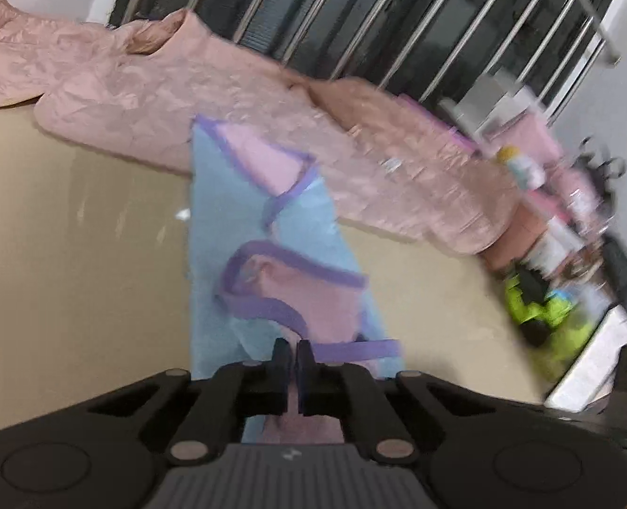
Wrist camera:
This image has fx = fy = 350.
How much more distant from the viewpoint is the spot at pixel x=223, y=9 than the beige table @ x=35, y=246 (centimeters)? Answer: 48.4 cm.
